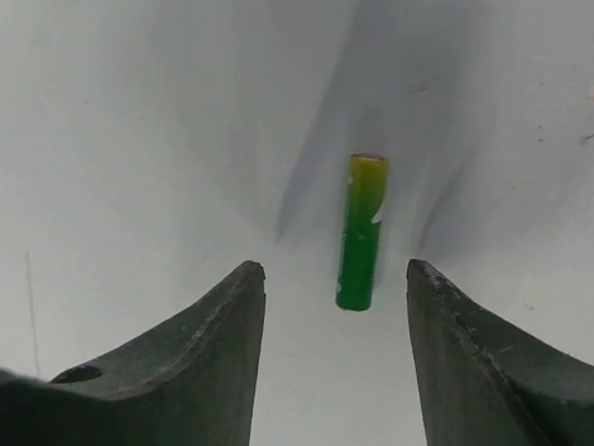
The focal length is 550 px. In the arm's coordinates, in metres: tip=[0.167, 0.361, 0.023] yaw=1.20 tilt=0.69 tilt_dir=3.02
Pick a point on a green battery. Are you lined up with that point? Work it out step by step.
Green battery: at (367, 168)
Where the gripper would land if it went straight down: (338, 269)
Offset right in the picture ≈ 0.008 m
Offset up in the picture ≈ 0.029 m
Picture right, in the arm's axes = (cos(yaw), sin(yaw)) = (cos(1.20), sin(1.20)) = (0.362, 0.932)
Picture up, in the arm's axes = (-sin(yaw), cos(yaw)) = (-0.932, 0.362)
Move = offset right × picture right + offset up × picture up = 0.008 × (0.362, 0.932) + 0.029 × (-0.932, 0.362) = (-0.024, 0.018) m
New position = tip + move = (0.167, 0.361) + (-0.024, 0.018) = (0.143, 0.379) m
Length of the move = √((-0.024)² + 0.018²) = 0.030 m
Lined up (within 0.02 m)? 0.030 ≥ 0.02, so no
